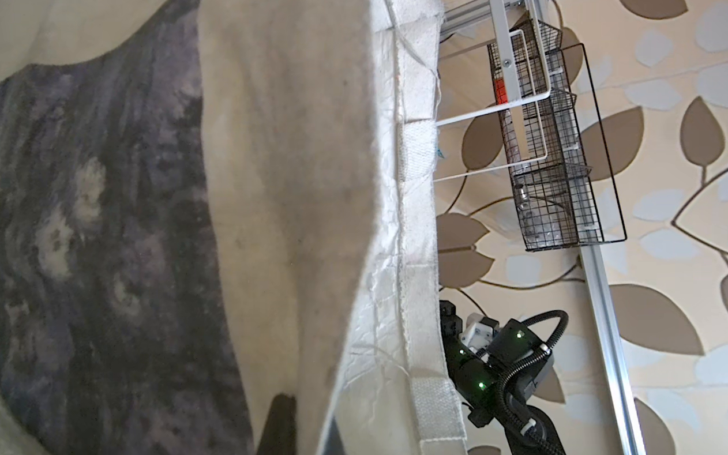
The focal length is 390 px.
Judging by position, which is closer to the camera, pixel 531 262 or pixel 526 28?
pixel 526 28

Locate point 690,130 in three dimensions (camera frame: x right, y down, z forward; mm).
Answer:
(548, -159, 748)

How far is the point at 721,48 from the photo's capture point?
0.74 m

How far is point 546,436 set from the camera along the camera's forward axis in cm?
53.4

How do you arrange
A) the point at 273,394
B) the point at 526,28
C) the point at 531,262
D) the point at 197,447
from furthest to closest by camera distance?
the point at 531,262 > the point at 526,28 > the point at 197,447 > the point at 273,394

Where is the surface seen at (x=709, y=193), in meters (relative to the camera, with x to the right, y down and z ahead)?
(0.562, -0.057, 0.736)

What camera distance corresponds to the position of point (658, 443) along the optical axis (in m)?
0.75

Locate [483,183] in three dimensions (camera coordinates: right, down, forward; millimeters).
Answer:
(244, -91, 868)

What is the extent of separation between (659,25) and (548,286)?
48.4 centimetres

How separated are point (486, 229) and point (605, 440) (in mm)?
392

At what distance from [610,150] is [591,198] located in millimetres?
97

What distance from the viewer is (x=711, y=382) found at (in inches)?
28.63

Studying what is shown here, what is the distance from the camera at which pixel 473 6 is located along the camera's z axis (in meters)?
0.85

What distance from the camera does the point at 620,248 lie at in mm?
775

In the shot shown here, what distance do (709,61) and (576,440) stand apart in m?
0.66

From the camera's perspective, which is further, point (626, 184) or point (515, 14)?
point (515, 14)

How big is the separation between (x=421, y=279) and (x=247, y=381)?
7.20 inches

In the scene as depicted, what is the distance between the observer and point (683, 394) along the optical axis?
73.9 centimetres

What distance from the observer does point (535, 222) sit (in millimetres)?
714

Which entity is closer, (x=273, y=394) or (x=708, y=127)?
(x=273, y=394)

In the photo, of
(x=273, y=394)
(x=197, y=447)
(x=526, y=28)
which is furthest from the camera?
(x=526, y=28)

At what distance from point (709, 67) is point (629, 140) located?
0.509ft

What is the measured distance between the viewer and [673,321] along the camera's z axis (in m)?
0.75
